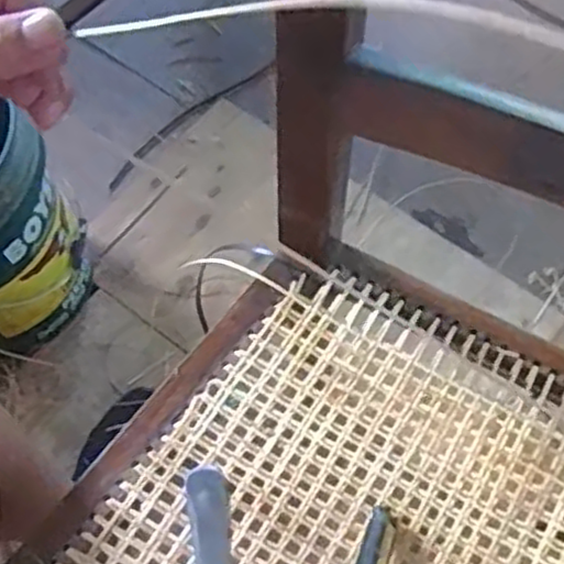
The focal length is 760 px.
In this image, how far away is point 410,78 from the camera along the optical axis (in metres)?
0.462

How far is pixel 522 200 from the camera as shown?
3.813ft

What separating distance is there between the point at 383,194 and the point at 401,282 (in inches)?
22.45

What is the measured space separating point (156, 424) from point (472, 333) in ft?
0.869

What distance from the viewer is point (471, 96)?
460 mm

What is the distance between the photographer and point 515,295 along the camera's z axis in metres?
1.116

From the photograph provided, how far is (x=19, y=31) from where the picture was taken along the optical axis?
320 mm

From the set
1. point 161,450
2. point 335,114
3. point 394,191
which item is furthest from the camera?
point 394,191

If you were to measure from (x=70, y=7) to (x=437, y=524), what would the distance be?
4.006 ft

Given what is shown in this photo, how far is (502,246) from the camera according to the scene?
114.1 centimetres

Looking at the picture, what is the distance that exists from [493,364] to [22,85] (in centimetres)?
41.5

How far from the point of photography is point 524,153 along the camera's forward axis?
1.565 feet

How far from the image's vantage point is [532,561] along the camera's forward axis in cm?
53.3

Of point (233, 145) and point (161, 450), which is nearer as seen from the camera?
point (161, 450)

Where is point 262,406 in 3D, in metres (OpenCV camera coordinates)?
(-0.015, 0.098, 0.588)

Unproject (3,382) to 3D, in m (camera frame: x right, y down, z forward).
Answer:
(-0.384, 0.139, 1.054)

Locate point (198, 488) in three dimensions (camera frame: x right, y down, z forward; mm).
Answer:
(-62, 154, 556)

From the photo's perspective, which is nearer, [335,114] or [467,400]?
[335,114]

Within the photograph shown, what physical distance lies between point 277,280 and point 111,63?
33.94 inches

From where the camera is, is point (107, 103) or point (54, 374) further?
point (107, 103)

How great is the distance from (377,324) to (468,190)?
62.2 centimetres

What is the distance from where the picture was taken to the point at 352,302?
631 millimetres

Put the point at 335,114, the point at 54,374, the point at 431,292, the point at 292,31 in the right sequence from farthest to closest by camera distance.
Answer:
the point at 54,374 > the point at 431,292 > the point at 335,114 > the point at 292,31
